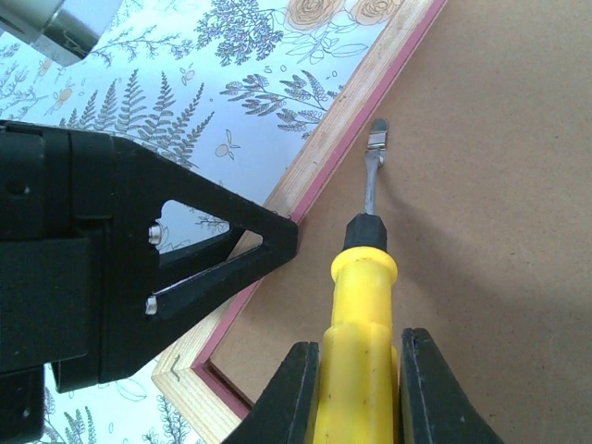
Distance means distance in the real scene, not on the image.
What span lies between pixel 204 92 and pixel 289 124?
73mm

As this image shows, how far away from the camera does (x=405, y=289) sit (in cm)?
14.3

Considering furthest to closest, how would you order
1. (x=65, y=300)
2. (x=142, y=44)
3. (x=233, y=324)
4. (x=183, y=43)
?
(x=142, y=44), (x=183, y=43), (x=233, y=324), (x=65, y=300)

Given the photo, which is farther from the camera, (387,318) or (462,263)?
(462,263)

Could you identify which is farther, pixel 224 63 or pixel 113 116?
pixel 113 116

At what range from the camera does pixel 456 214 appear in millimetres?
143

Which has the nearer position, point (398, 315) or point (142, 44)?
point (398, 315)

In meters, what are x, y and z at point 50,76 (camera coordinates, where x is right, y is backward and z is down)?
(-0.202, -0.347, -0.120)

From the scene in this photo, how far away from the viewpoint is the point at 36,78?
35.7 centimetres

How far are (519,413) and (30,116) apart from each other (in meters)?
0.38

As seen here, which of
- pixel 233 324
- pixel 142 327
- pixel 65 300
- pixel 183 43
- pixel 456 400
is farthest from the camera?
pixel 183 43

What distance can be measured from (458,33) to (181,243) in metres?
0.17

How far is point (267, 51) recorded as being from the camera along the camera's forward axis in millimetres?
239

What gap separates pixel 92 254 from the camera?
0.323ft

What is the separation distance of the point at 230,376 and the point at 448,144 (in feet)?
0.42

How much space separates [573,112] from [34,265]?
170mm

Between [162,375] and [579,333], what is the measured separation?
0.527ft

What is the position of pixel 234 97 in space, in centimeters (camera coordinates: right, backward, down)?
(-3.5, -23.6, -7.3)

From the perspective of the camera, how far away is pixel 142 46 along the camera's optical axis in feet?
0.99

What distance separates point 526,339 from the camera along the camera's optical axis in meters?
0.12

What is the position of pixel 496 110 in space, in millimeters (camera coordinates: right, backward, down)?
(79, -150, -44)

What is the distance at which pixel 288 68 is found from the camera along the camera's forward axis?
0.739 feet

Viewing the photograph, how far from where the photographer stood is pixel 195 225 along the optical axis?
21.2cm
